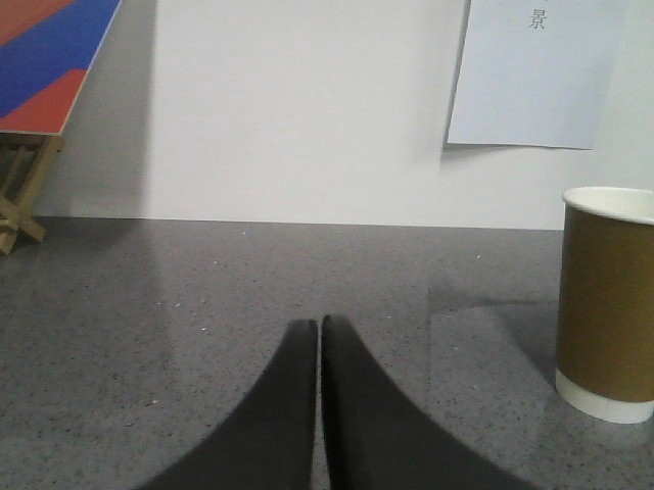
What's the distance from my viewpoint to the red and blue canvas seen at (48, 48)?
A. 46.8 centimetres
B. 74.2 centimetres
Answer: A.
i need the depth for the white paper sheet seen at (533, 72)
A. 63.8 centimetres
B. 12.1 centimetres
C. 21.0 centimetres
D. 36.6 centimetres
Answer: A.
